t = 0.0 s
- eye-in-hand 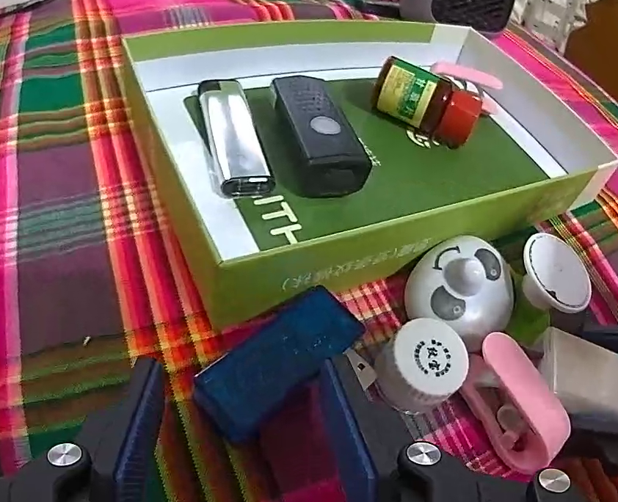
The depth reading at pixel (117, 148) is 18.7 cm.
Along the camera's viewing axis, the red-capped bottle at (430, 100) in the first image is 21.2 cm out.
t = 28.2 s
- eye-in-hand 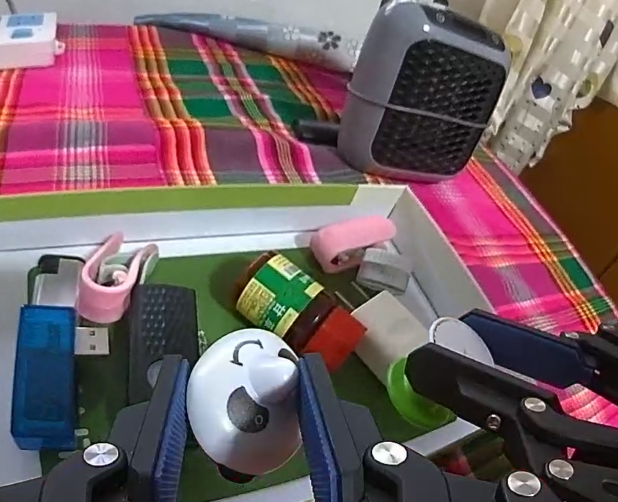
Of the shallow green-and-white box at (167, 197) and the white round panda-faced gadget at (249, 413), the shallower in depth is the white round panda-faced gadget.
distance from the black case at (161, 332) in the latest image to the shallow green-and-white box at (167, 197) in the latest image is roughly 6.9 cm
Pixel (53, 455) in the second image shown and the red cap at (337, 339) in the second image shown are 11.9 cm apart.
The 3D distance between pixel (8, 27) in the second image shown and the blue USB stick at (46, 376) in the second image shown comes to 32.9 cm.
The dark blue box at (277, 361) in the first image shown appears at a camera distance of 12.6 cm.
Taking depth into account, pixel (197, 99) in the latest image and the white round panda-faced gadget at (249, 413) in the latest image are 28.5 cm apart.
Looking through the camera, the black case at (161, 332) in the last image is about 15.9 cm away.
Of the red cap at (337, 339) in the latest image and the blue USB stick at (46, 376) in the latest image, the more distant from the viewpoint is the red cap.
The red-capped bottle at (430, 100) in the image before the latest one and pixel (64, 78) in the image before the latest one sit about 19.8 cm from each other.
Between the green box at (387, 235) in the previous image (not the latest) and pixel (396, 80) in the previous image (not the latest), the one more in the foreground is the green box at (387, 235) in the previous image (not the latest).
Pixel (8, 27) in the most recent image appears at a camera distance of 28.8 cm.
